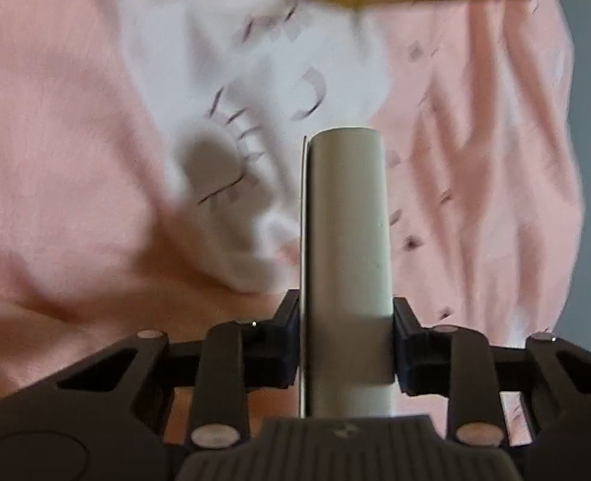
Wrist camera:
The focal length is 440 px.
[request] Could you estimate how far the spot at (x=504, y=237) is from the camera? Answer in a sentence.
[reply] In camera coordinates, the spot at (x=504, y=237) has a depth of 43.2 centimeters.
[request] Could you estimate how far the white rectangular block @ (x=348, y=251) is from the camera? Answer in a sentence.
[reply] In camera coordinates, the white rectangular block @ (x=348, y=251) has a depth of 12.9 centimeters.
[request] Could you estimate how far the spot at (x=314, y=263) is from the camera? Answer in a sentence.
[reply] In camera coordinates, the spot at (x=314, y=263) has a depth of 13.3 centimeters.
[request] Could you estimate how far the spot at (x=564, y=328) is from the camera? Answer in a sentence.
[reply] In camera coordinates, the spot at (x=564, y=328) has a depth of 163.3 centimeters.
